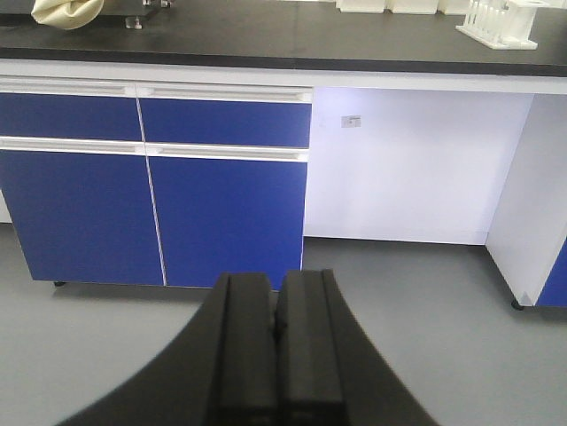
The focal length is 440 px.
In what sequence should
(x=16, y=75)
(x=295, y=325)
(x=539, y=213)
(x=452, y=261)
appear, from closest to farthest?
(x=295, y=325) → (x=16, y=75) → (x=539, y=213) → (x=452, y=261)

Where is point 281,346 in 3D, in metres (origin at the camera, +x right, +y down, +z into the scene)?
(0.001, 0.031, 0.088)

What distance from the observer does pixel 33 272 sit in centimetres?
127.2

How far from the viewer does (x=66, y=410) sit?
1005 mm

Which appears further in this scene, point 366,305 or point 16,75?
point 366,305

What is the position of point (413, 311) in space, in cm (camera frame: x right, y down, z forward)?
(39.0, 33.2, 122.9)

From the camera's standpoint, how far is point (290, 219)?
112.7cm

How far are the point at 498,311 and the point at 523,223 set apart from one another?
260 millimetres

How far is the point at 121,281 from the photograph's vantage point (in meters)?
1.271

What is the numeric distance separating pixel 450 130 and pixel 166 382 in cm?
138.8

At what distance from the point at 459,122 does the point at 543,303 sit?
54.7 cm

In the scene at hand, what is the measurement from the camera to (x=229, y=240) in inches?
46.23

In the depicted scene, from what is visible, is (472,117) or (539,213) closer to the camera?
(539,213)

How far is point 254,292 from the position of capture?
0.104m

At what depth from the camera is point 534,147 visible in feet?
4.015

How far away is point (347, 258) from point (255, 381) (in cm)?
137.7

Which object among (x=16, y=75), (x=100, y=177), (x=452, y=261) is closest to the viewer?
(x=16, y=75)

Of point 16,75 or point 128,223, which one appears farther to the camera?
point 128,223

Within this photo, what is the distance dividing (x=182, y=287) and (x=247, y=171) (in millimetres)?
484

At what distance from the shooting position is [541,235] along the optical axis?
1.151m

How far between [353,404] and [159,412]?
29 millimetres

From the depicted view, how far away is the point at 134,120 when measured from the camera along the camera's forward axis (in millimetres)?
1004

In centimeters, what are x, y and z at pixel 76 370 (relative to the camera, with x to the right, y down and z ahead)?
(-48.8, 43.7, 108.4)
